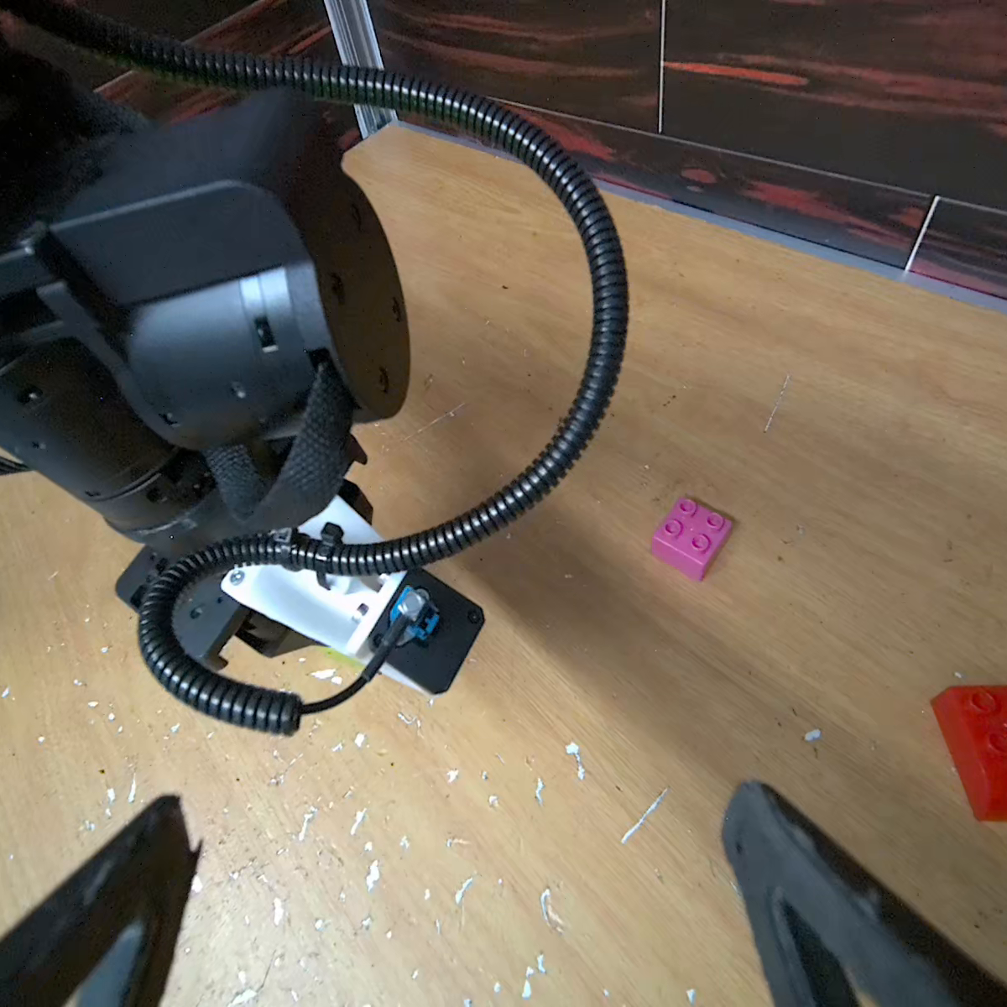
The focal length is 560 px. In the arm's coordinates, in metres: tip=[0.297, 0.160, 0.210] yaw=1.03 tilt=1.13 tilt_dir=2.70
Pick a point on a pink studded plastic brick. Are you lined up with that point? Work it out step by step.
Pink studded plastic brick: at (693, 533)
Going straight down, the gripper lands at: (537, 910)
Offset right in the picture: about 0.103 m
Offset up in the picture: about 0.161 m
Picture right, in the arm's axes = (cos(yaw), sin(yaw)) = (cos(1.03), sin(1.03)) = (0.515, 0.857)
Picture up, in the arm's axes = (-sin(yaw), cos(yaw)) = (-0.857, 0.515)
Move = offset right * picture right + offset up * picture up = 0.103 * (0.515, 0.857) + 0.161 * (-0.857, 0.515) = (-0.085, 0.171) m
New position = tip + move = (0.297, 0.160) + (-0.085, 0.171) = (0.212, 0.331) m
Distance to move = sqrt((-0.085)^2 + 0.171^2) = 0.191 m
Lined up (within 0.02 m)? 0.191 >= 0.02, so no
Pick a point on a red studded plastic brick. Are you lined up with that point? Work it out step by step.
Red studded plastic brick: at (1006, 749)
Going straight down, the gripper lands at: (537, 910)
Offset right in the picture: about 0.196 m
Offset up in the picture: about 0.048 m
Picture right, in the arm's axes = (cos(yaw), sin(yaw)) = (cos(1.03), sin(1.03)) = (0.515, 0.857)
Picture up, in the arm's axes = (-sin(yaw), cos(yaw)) = (-0.857, 0.515)
Move = offset right * picture right + offset up * picture up = 0.196 * (0.515, 0.857) + 0.048 * (-0.857, 0.515) = (0.060, 0.193) m
New position = tip + move = (0.297, 0.160) + (0.060, 0.193) = (0.357, 0.353) m
Distance to move = sqrt(0.060^2 + 0.193^2) = 0.202 m
Lined up (within 0.02 m)? 0.202 >= 0.02, so no
